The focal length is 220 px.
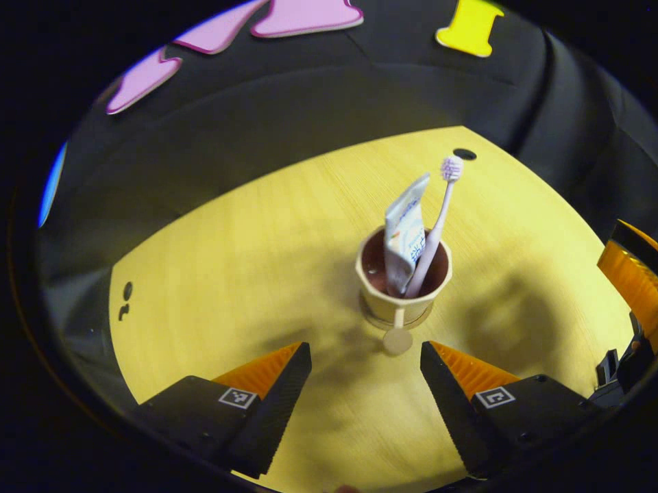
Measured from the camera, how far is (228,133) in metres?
0.284

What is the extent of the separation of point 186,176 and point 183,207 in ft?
0.293

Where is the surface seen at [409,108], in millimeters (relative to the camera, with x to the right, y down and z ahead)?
(148, -324, 342)

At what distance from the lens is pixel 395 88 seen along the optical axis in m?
0.289

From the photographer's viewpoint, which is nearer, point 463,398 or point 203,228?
point 463,398

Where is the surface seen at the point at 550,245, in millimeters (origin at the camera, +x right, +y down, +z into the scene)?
(339, -5, 209)

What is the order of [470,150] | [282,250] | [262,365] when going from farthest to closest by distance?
[470,150]
[282,250]
[262,365]

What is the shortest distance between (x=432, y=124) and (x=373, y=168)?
0.235 m

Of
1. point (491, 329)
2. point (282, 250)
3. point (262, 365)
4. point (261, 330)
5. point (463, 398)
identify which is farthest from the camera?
point (282, 250)

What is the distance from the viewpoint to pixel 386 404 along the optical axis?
171 millimetres

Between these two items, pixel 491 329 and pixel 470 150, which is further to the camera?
pixel 470 150

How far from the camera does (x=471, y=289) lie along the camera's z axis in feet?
0.711

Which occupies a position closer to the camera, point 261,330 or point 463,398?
point 463,398

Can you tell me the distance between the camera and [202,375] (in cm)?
22.2

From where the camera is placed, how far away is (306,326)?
239mm

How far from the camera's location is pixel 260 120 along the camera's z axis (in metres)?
0.286

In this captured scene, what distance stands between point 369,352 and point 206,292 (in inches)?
9.89

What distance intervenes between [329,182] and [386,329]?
0.276 m

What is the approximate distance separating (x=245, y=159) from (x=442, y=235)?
356 millimetres

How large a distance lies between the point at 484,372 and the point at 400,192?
0.302 metres

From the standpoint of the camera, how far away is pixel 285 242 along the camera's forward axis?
0.309 m

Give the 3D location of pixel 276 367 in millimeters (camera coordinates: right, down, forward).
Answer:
(-34, 80, 109)

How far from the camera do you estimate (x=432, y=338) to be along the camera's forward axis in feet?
0.657
